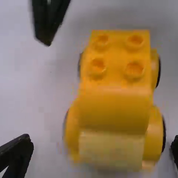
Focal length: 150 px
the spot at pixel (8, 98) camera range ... 0.139 meters
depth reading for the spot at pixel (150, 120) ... 0.080 meters
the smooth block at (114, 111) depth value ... 0.066 meters
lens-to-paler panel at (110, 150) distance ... 0.073 meters
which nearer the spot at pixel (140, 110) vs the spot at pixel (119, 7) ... The spot at pixel (140, 110)
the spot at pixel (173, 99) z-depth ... 0.115 meters
